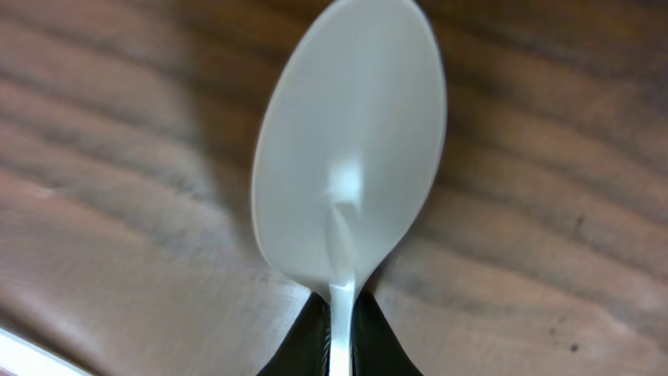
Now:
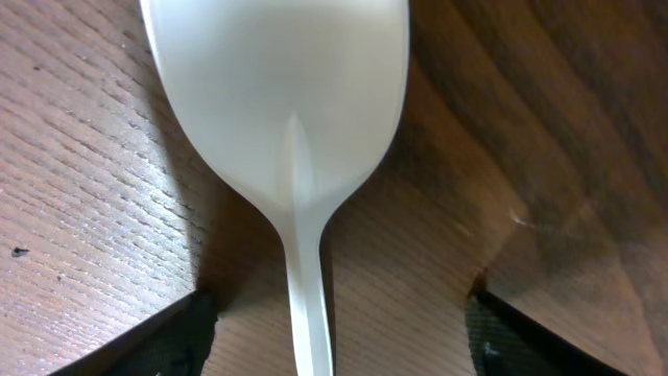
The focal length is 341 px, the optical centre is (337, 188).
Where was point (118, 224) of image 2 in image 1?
out of view
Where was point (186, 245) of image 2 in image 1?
out of view
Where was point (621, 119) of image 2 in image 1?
out of view
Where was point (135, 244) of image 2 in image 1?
out of view
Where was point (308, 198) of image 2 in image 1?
moved
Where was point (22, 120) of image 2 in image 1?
out of view
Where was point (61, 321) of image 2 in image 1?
out of view
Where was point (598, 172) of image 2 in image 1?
[52, 122]
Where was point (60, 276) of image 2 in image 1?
out of view
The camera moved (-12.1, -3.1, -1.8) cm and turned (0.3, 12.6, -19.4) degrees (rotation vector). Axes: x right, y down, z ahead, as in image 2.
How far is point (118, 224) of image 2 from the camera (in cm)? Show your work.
Same point in image 1: out of view, so can't triangulate
Depth by eye ≈ 8.0 cm
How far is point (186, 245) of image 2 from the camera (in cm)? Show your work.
Same point in image 1: out of view, so can't triangulate
Depth by eye ≈ 8.4 cm
